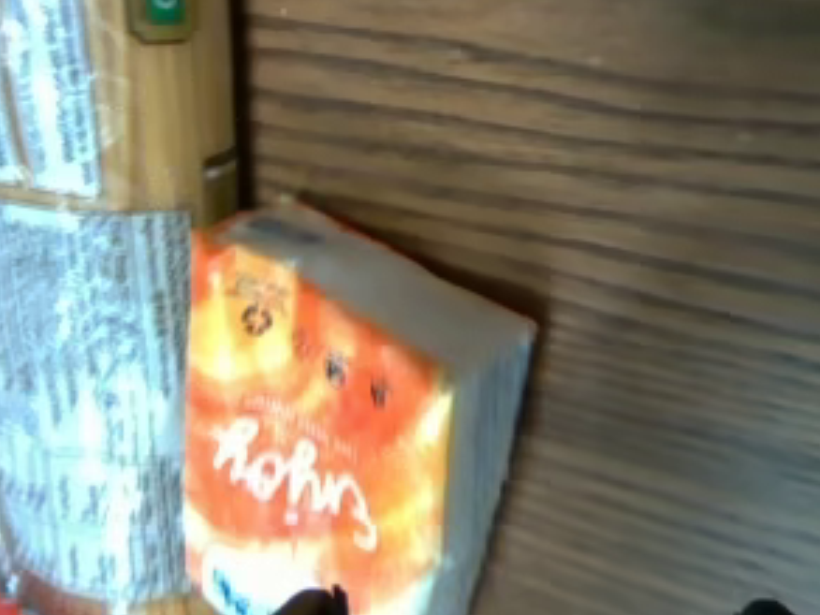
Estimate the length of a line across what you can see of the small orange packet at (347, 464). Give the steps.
Actual size ≈ 5.3 cm
Endpoints: (186, 431), (499, 497)
Apparent size = sqrt((499 - 186)^2 + (497 - 431)^2) = 320 px
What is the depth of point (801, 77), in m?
0.113
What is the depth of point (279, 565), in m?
0.152
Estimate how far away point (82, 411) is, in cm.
16.5
